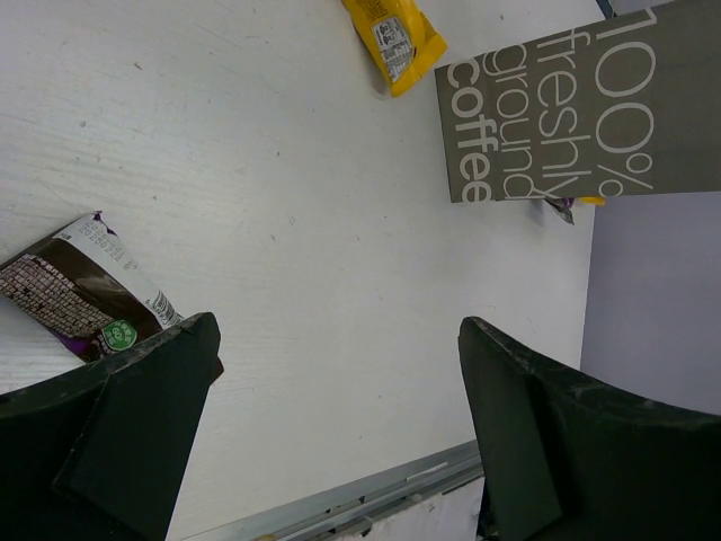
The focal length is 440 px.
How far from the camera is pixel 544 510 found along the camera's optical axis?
0.273ft

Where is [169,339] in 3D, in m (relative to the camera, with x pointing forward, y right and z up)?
(0.115, -0.048, -0.017)

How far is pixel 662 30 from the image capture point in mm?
290

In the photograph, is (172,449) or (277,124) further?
(277,124)

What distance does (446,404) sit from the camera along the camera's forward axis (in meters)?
0.461

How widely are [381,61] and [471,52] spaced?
0.542ft

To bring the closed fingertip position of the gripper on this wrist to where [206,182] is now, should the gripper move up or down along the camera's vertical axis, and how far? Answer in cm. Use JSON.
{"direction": "up", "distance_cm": 7.1}

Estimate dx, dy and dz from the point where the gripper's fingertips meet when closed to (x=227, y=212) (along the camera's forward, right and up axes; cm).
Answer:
(12.0, -7.1, 5.5)

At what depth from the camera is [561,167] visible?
36.7cm

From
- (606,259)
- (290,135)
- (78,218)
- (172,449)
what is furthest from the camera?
(606,259)

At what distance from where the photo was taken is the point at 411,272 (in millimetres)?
403

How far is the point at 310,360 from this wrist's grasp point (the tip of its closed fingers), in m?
0.182

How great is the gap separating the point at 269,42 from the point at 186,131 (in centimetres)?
8.6

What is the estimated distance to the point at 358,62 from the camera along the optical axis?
339 mm

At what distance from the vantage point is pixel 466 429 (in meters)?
0.494

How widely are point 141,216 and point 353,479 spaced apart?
0.871ft

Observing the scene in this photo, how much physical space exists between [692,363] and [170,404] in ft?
2.777

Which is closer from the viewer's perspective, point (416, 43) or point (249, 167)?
point (249, 167)

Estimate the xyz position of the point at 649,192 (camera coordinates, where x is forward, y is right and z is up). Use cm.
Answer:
(33.2, 22.6, 6.3)

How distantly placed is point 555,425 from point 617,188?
331mm

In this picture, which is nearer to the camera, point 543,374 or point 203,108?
point 543,374

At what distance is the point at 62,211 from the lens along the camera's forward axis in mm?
208

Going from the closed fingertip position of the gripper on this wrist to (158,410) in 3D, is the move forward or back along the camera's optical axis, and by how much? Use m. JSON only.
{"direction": "back", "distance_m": 0.044}

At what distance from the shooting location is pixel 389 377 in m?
0.390

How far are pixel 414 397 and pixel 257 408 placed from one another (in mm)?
177

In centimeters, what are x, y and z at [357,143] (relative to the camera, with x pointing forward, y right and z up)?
(34.4, 0.4, 10.2)

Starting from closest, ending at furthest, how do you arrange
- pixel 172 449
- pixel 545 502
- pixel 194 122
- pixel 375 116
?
pixel 545 502, pixel 172 449, pixel 194 122, pixel 375 116
